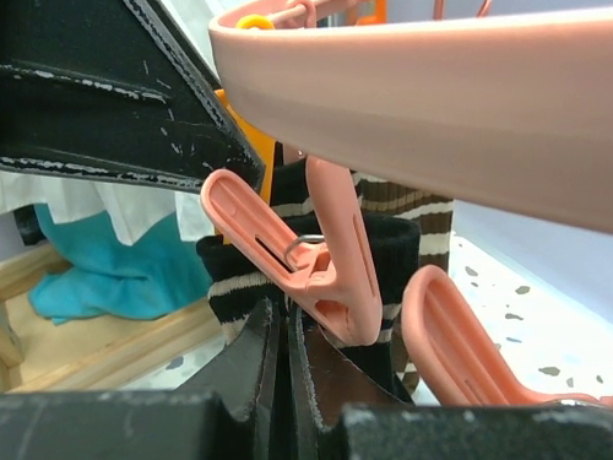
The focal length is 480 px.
Could you estimate how far the point at <603, 357> is from the camera? A rough figure will do. -> ~482 millimetres
The point at <521, 369> vs the point at <124, 22>: is the first one nearer the camera? Yes or no? -> no
Is it the case that the point at <28, 385> lies farther from the camera than the point at <69, 7>? Yes or no? -> yes
Work out how far the point at <522, 357> is from the camera's viewpoint. A rough figure will do. -> ~487 millimetres
i need the depth for the point at <9, 323>
A rough figure will do. -> ~567 millimetres
